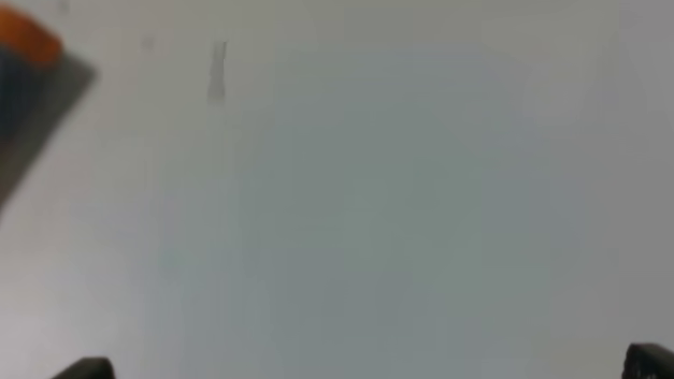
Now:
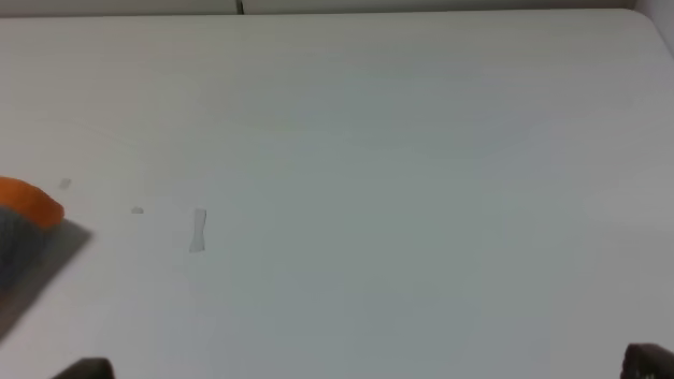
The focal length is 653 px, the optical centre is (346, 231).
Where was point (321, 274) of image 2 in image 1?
[362, 128]
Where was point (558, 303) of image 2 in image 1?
[641, 170]
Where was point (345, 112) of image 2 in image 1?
out of view
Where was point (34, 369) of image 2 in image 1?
[45, 231]
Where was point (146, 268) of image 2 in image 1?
[161, 116]
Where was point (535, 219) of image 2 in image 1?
[624, 62]
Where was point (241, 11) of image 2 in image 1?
out of view
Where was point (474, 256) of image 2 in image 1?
[545, 108]
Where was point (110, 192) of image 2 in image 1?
[114, 17]
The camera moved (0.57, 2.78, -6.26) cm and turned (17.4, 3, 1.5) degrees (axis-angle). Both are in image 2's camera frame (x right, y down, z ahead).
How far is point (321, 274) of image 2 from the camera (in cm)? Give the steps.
Match in image 1: (362, 128)
Lens distortion: small
Without the rotation = (362, 128) rotated by (-17.4, -3, -1.5) degrees = (327, 328)
Parallax in y = 328 - 274 = 54 px
Pixels from centre = 328 - 231 = 97 px
Depth = (focal length * move down - pixels from centre * move ahead) / parallax = (653 * 2.78 - 97 * (-6.26)) / 54 = (1815.34 - (-607.22)) / 54 = 2422.56 / 54 = 44.9 cm
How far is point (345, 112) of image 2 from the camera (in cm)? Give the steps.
Match in image 1: out of view, so can't triangulate
Depth: about 55.6 cm
